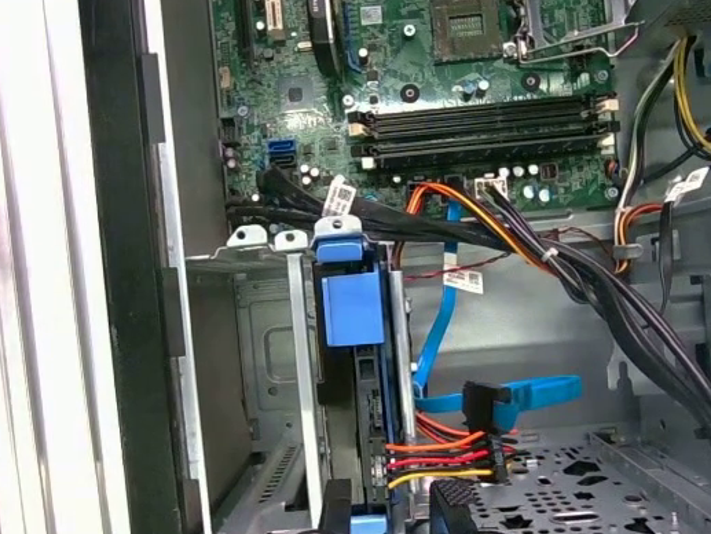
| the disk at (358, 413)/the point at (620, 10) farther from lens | the point at (620, 10) |
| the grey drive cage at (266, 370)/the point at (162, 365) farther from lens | the grey drive cage at (266, 370) |
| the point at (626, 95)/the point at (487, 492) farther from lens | the point at (626, 95) |
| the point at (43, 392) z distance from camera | 37.0cm |
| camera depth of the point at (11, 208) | 37.6cm |
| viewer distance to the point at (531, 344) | 35.4cm |
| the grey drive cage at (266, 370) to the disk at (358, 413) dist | 16.0cm |
